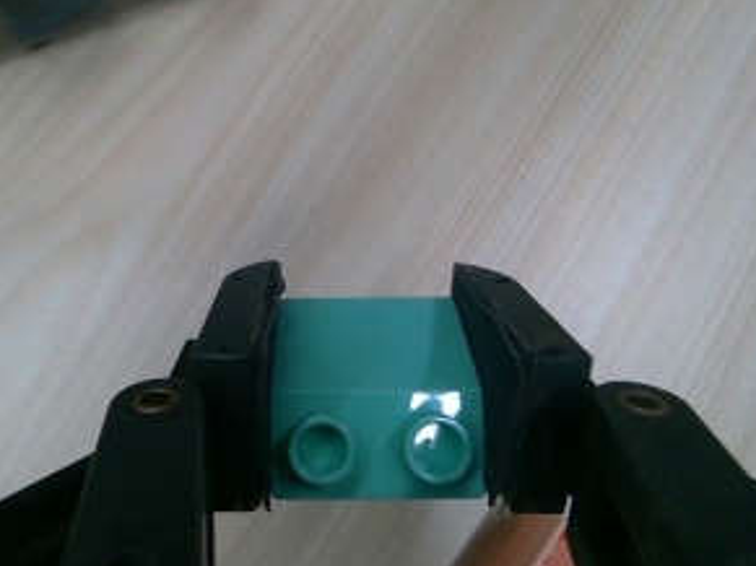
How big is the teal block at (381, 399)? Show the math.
True size ≈ 3.1 cm
Edge pixels: (274, 399), (479, 399)
Size in the image = 479 − 274 = 205 px
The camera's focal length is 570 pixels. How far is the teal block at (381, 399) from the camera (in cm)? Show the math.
Depth = focal length × true size ÷ size in the image = 570 × 3.1 ÷ 205 = 8.6 cm
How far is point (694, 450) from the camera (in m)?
0.061
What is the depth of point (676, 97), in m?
0.170
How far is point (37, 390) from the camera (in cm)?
15.4
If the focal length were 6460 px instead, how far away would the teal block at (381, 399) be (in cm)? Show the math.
Depth = focal length × true size ÷ size in the image = 6460 × 3.1 ÷ 205 = 97.7 cm
